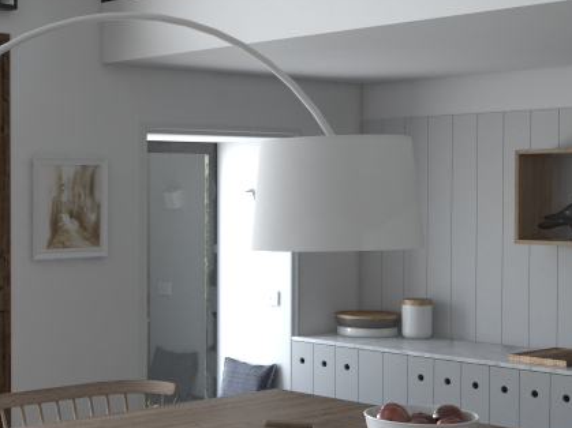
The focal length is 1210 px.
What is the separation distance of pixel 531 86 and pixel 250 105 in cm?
140

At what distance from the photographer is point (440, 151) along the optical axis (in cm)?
670

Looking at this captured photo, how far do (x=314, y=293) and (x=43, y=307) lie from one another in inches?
73.2

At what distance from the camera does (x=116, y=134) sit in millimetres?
5724

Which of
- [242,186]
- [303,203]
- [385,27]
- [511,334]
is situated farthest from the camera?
[242,186]

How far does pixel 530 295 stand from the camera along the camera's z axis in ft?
20.8

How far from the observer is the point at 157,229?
6720 millimetres

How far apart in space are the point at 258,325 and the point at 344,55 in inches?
75.5

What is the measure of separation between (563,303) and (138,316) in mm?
2087

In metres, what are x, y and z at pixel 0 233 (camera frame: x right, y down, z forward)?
(-1.26, 0.09, 5.23)

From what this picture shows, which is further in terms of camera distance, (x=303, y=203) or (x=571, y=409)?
(x=571, y=409)

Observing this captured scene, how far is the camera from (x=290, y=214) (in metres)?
3.08

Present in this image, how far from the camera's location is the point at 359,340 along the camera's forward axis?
655 cm

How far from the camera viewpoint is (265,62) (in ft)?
10.6

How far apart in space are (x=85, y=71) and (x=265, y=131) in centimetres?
123

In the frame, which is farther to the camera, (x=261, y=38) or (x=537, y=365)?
(x=537, y=365)

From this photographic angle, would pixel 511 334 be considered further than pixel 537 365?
Yes

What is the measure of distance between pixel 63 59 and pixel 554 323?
2.76 meters

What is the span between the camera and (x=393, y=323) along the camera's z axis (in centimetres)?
669

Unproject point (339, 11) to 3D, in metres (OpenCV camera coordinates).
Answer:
(0.19, -0.77, 4.68)

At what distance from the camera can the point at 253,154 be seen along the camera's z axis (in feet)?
22.5

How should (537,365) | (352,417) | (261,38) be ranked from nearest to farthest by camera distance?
1. (352,417)
2. (261,38)
3. (537,365)

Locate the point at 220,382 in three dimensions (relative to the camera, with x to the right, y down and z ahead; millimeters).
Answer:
(-379, 981, 7043)
